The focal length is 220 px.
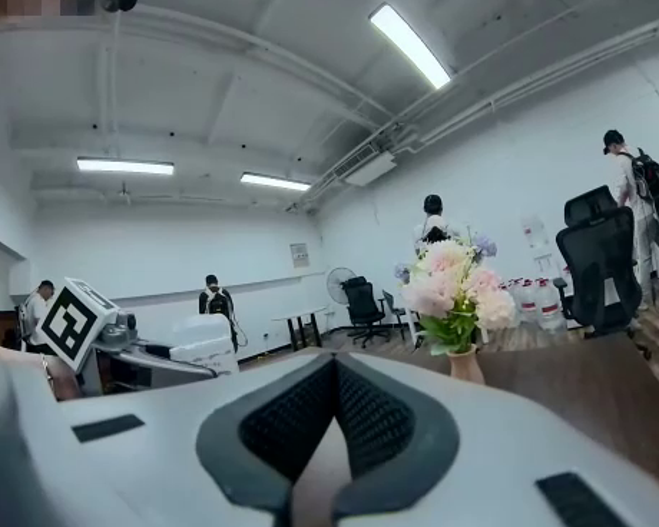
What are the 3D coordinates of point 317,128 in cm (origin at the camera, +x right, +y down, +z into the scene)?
(-19.9, -201.9, 288.0)

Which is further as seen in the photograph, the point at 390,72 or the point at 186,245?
the point at 186,245

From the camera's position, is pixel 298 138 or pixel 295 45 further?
pixel 298 138

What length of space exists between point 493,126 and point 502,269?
1971mm

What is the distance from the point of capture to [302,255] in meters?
4.736

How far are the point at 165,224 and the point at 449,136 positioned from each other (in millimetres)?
4715

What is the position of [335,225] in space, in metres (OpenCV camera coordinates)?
(0.139, -0.828, 4.687)

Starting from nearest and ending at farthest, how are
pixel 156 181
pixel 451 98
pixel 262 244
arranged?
1. pixel 451 98
2. pixel 156 181
3. pixel 262 244

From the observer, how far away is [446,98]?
7.517ft

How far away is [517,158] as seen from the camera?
2.018 m

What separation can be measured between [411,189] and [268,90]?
2558 millimetres

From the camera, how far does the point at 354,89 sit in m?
2.178

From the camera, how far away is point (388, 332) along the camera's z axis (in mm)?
3428

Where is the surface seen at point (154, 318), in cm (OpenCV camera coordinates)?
(-263.8, 87.3, 276.5)

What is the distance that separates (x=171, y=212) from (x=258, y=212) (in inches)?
64.75

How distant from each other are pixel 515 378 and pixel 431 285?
1.122ft

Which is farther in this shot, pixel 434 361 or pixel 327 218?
pixel 327 218

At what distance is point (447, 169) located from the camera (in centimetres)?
278.0

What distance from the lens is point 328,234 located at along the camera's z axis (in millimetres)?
4863

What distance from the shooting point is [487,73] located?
6.277 feet

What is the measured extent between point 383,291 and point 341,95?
2.879 metres

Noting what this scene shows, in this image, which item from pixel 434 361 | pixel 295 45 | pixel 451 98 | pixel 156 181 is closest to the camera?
pixel 434 361

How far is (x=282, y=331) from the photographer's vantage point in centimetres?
410.7
